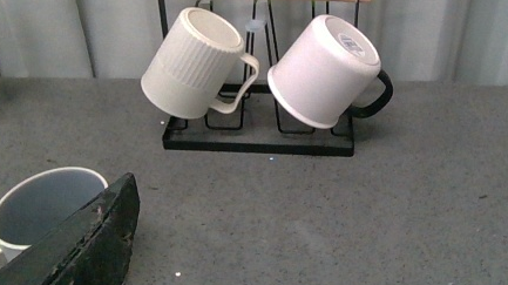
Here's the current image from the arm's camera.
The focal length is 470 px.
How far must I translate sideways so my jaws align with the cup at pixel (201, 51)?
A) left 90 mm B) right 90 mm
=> A) left 90 mm
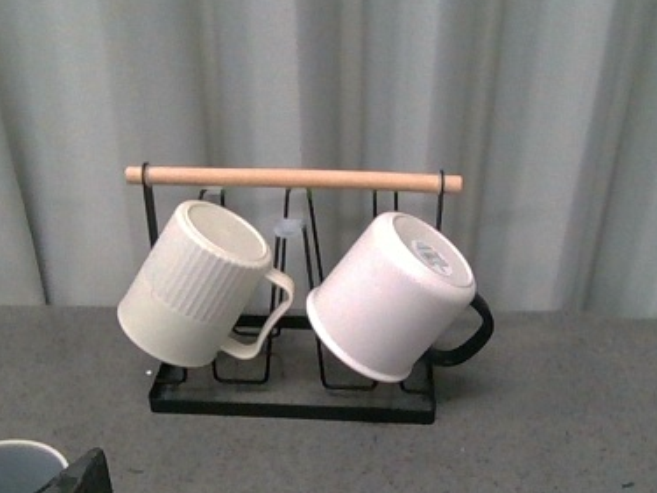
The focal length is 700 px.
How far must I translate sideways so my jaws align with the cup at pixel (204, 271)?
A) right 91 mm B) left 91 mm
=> B) left 91 mm
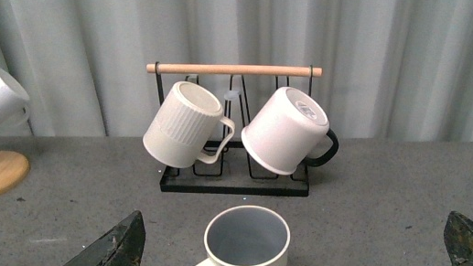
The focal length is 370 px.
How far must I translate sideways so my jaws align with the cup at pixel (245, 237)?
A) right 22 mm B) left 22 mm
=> B) left 22 mm
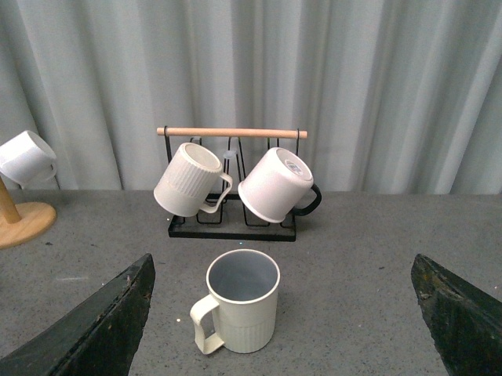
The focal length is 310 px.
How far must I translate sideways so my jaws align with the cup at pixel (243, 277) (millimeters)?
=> left 19 mm
